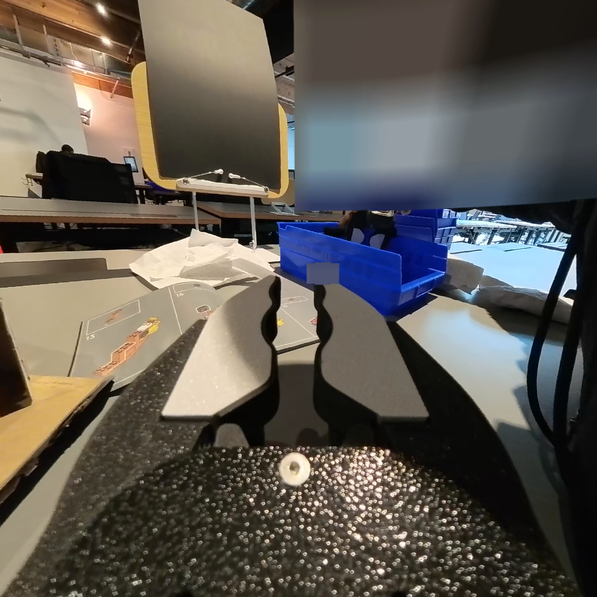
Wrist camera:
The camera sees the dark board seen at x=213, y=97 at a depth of five hundred sixty-two millimetres.
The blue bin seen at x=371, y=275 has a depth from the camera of three hundred ninety-seven millimetres.
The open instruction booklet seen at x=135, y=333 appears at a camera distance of two hundred fifty-three millimetres.
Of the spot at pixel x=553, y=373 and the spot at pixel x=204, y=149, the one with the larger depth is the spot at pixel x=204, y=149.
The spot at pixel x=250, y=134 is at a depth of six hundred nine millimetres.
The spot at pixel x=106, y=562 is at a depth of thirty-eight millimetres.
